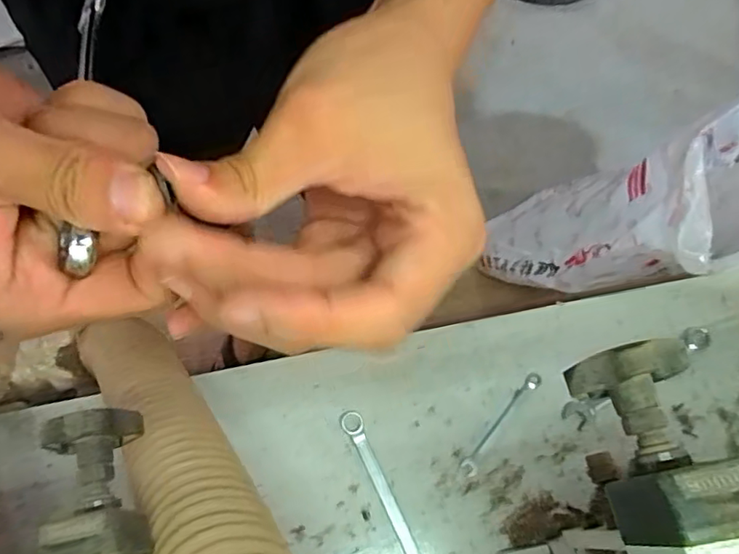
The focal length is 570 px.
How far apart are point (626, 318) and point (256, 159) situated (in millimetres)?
630

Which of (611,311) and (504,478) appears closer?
(504,478)

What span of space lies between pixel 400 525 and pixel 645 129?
50.34 inches

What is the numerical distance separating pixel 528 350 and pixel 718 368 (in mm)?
210

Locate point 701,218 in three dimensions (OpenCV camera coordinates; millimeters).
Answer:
(380, -64, 696)

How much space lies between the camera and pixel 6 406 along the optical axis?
0.626 meters

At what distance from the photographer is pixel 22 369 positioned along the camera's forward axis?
2.159ft

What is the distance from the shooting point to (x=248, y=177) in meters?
0.174

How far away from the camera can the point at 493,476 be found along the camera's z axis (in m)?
0.620

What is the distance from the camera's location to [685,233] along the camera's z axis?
27.57 inches

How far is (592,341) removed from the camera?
0.692 m

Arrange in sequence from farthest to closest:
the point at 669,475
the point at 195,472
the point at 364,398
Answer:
the point at 364,398, the point at 195,472, the point at 669,475

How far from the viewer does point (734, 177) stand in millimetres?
986

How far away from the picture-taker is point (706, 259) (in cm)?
70.3

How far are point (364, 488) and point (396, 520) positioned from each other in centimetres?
4.7

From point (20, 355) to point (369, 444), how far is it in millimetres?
441

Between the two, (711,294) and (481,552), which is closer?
(481,552)

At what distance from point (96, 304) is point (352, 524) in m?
0.500

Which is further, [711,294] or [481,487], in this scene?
[711,294]

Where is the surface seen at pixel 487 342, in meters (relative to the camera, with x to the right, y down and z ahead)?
(0.139, 0.081, 0.689)

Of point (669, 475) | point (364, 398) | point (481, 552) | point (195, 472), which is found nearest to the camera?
point (669, 475)

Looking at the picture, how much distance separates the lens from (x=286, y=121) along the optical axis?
0.585 feet

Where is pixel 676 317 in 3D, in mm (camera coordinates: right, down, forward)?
(358, 51, 698)
